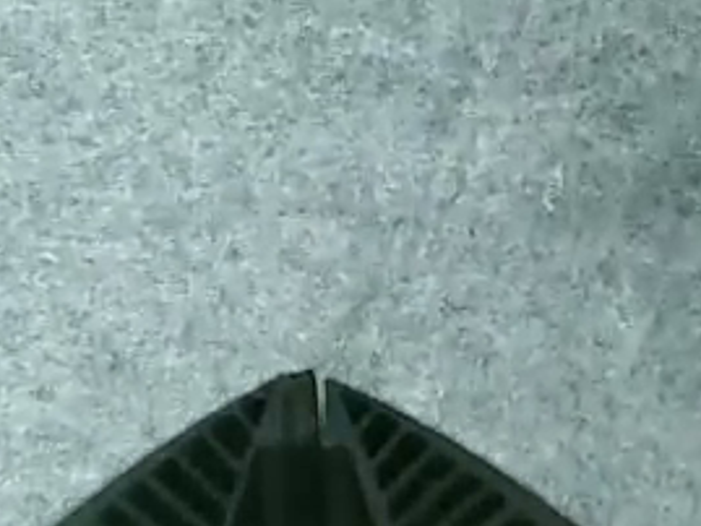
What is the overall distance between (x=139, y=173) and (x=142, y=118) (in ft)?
0.04

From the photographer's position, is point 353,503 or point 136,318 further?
point 136,318

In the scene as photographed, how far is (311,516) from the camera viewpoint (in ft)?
0.41

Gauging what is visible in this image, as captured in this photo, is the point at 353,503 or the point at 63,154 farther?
the point at 63,154

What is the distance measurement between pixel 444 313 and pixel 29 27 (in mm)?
104

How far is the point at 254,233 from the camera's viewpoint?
243mm

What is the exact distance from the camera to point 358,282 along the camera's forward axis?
24.1cm

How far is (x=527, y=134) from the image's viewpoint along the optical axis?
0.765 feet

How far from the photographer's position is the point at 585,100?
23.1 cm

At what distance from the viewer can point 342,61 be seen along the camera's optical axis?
236mm

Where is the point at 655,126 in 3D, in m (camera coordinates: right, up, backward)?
(0.060, 0.027, -0.230)

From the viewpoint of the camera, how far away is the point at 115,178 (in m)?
0.25

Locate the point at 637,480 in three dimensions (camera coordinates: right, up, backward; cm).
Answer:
(5.8, -4.4, -23.8)

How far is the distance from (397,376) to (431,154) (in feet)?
0.15

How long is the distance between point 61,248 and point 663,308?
4.91 inches

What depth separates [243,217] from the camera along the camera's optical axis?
0.24m

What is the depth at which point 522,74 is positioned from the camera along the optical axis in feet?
0.76

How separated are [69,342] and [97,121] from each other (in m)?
0.05

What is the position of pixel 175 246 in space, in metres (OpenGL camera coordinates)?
(-0.036, 0.004, -0.246)

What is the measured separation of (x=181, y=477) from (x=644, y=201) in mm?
142
